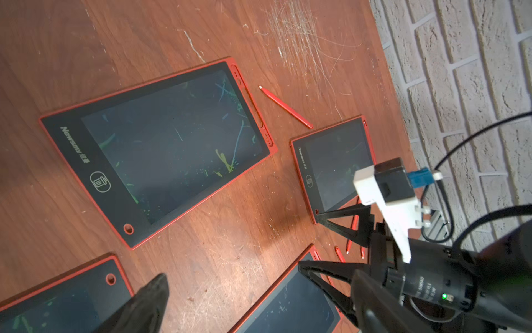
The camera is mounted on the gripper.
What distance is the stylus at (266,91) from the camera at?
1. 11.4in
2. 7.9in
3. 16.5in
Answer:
1. 11.4in
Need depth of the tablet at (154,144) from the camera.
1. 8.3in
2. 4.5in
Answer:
1. 8.3in
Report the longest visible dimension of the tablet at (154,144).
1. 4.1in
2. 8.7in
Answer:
2. 8.7in
